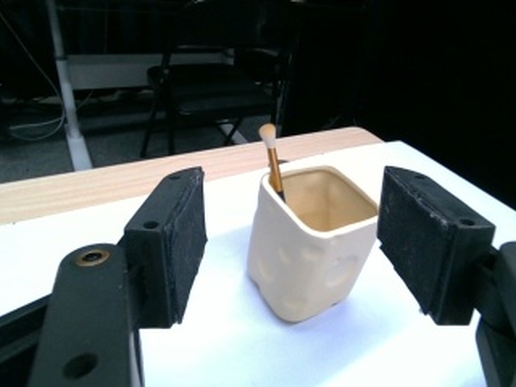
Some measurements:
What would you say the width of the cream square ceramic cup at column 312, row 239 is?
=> 9.5cm
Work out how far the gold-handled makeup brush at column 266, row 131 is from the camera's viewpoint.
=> 26.7cm
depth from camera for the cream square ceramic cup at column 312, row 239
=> 23.7cm
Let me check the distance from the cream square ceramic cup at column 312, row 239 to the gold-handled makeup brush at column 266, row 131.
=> 8.9cm
